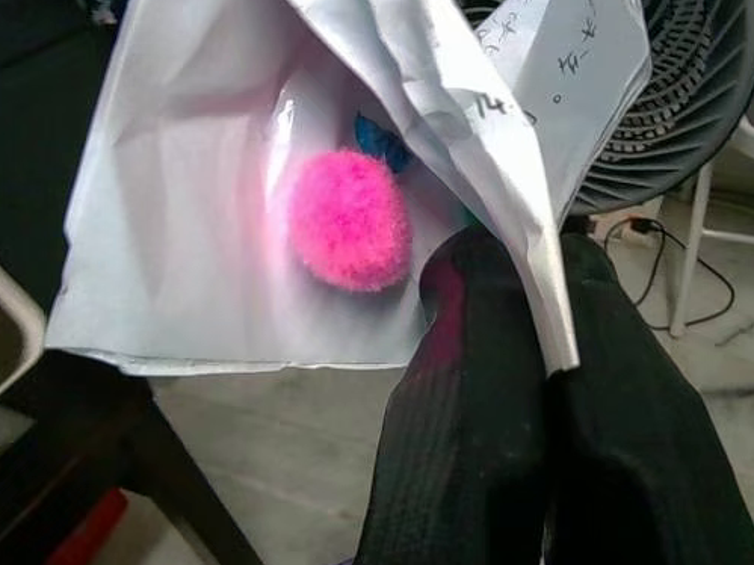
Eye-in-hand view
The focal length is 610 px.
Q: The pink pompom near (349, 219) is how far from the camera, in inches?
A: The pink pompom near (349, 219) sits about 3.9 in away.
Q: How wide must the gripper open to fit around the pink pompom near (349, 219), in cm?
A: Just about 2.1 cm.
